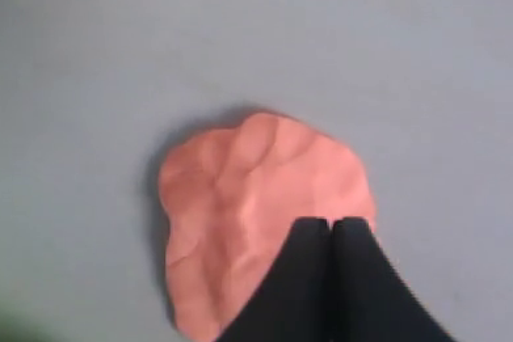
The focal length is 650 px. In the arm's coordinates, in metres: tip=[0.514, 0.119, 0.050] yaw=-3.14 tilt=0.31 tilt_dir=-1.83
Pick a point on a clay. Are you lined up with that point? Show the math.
Clay: pixel (238, 184)
Spot straight below the gripper: (307, 187)
Error right in the picture ≈ -0.019 m
Error up in the picture ≈ 0.001 m
Picture right, in the arm's axes = (cos(yaw), sin(yaw)) = (cos(-3.14), sin(-3.14)) = (-1.000, -0.002)
Picture up, in the arm's axes = (-sin(yaw), cos(yaw)) = (0.002, -1.000)
Move = error right * picture right + error up * picture up = -0.019 * (-1.000, -0.002) + 0.001 * (0.002, -1.000) = (0.019, -0.001) m
Target = tip + move = (0.514, 0.119) + (0.019, -0.001) = (0.533, 0.118) m
Distance to move = sqrt(0.019^2 + (-0.001)^2) = 0.019 m
Lined up (within 0.02 m)? 0.019 < 0.02, so yes
